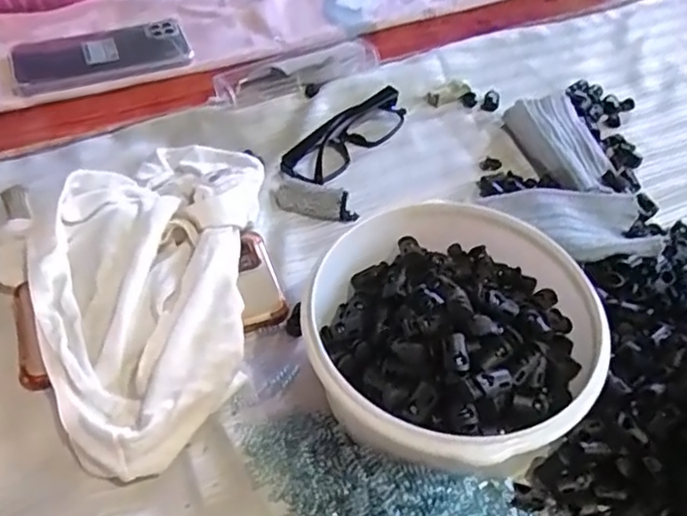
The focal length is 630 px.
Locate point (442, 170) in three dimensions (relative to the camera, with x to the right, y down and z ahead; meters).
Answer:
(0.084, -0.075, 0.533)

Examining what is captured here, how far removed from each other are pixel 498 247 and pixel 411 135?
0.194m

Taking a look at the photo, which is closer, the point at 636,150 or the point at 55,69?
the point at 636,150

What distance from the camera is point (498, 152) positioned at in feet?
1.793

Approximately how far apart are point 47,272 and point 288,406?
178mm

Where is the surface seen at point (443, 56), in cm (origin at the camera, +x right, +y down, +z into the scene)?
(10.2, -20.3, 63.2)

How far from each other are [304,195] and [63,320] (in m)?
0.195

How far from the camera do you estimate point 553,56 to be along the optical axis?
0.649 metres

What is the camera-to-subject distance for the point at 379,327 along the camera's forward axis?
14.01 inches

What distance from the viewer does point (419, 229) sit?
39.8 cm

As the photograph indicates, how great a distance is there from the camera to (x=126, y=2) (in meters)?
0.700

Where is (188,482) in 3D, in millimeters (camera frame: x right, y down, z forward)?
(-86, 125, 351)

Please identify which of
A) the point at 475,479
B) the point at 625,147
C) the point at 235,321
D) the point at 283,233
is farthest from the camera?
the point at 625,147

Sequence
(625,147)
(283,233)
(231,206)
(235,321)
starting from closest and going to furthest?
(235,321) → (231,206) → (283,233) → (625,147)

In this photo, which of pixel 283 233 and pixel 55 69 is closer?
pixel 283 233

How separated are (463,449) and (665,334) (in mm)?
170

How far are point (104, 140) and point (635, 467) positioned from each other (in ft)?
1.588

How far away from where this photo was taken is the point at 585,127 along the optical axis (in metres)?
0.534

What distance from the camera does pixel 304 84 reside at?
582 mm

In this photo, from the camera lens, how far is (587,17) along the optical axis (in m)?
0.708

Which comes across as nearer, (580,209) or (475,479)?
(475,479)

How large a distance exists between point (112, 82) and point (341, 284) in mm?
380

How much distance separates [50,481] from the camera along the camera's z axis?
0.348m
